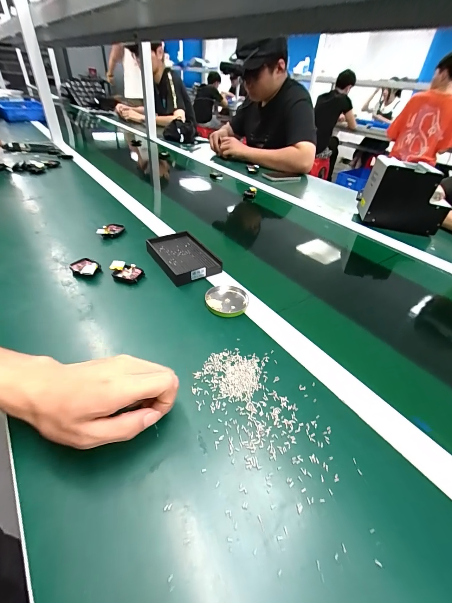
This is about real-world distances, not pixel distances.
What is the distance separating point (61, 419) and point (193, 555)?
0.464 ft

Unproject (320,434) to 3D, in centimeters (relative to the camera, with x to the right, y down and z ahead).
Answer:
(9.5, 13.3, 27.3)

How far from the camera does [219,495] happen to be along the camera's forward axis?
229mm

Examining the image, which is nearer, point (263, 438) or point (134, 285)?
point (263, 438)

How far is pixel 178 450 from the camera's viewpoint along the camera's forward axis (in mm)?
253

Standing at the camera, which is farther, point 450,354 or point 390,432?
point 450,354

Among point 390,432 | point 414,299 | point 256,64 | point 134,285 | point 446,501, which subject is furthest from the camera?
point 414,299

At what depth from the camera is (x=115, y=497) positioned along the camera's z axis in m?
0.224

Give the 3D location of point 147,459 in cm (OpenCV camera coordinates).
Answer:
(-7.1, 14.3, 24.6)

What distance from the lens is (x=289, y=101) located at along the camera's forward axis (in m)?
1.073

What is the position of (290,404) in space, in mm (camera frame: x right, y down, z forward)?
(70, 112, 295)

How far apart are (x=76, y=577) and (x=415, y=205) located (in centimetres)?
85.8

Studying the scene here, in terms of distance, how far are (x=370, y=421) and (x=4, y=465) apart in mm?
1051

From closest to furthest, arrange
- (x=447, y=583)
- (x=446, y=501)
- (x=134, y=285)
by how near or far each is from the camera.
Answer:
(x=447, y=583), (x=446, y=501), (x=134, y=285)

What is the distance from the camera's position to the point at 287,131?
1.154 metres

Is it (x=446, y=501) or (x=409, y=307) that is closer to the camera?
(x=446, y=501)

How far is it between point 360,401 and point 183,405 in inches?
7.76

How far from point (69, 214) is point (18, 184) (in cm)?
31.0

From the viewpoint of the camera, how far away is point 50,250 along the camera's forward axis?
0.514 metres

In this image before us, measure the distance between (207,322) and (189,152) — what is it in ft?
3.609

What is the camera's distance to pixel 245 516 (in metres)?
0.219

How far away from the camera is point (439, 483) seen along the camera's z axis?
0.243m

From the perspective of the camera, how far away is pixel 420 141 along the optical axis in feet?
7.126
